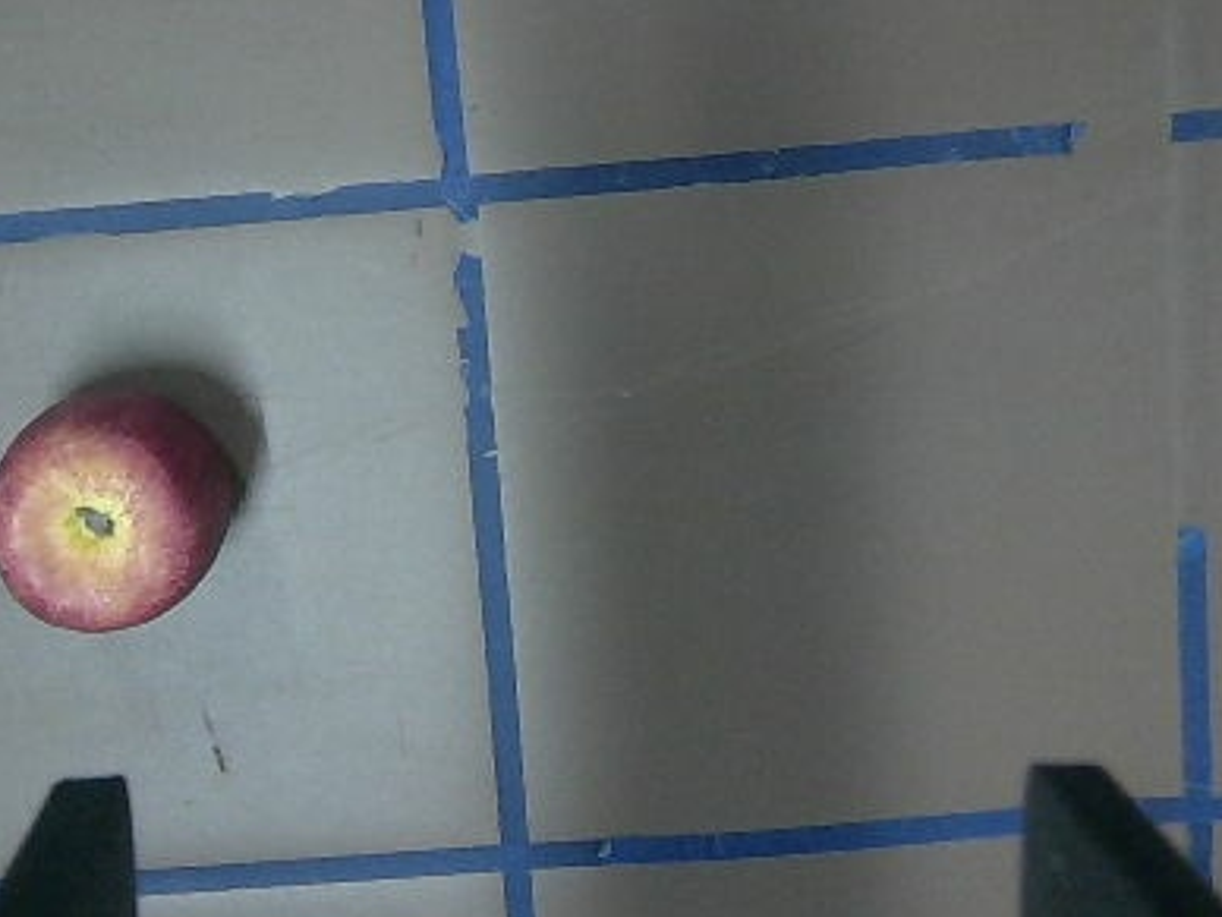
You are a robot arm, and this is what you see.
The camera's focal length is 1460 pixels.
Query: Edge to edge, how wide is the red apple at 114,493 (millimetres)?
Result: 78
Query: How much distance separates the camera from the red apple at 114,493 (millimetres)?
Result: 446
